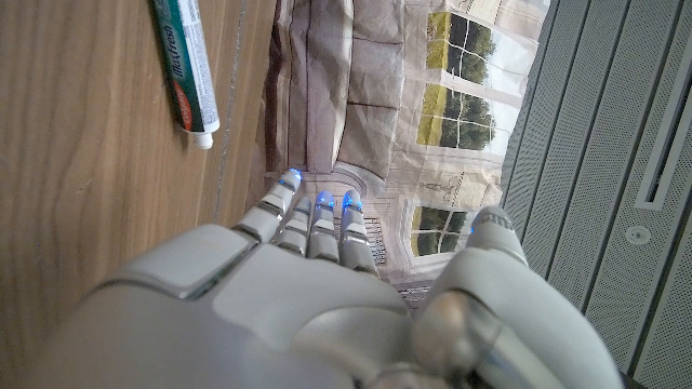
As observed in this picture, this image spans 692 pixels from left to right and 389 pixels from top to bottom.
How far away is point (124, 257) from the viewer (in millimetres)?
207

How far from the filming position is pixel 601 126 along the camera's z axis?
1.189 metres

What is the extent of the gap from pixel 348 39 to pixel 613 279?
1.417 metres

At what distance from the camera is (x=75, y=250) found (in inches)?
6.19

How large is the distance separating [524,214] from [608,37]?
909 millimetres

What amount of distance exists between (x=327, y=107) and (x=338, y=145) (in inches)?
3.94

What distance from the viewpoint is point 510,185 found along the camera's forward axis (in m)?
1.591

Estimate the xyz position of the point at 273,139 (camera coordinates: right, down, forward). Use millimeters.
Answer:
(-205, -155, 643)

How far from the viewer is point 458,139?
702mm

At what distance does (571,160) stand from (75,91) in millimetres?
1775

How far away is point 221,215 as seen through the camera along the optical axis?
0.464 m

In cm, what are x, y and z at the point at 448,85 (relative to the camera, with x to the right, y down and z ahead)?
(27.2, -30.1, 67.2)

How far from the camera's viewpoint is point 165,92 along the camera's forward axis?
0.223 meters

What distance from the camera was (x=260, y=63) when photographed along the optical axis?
555 millimetres

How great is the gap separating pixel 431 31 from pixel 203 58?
645mm

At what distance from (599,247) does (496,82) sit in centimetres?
95.0

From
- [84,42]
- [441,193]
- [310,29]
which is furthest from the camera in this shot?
[441,193]

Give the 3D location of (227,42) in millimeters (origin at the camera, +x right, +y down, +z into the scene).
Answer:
(-175, -213, 347)

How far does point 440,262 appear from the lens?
2.774ft

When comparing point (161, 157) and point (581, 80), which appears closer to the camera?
point (161, 157)

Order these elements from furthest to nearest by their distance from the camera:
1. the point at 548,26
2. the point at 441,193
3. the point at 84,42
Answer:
the point at 548,26
the point at 441,193
the point at 84,42

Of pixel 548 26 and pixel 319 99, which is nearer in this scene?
pixel 319 99

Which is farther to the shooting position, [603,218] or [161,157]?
[603,218]
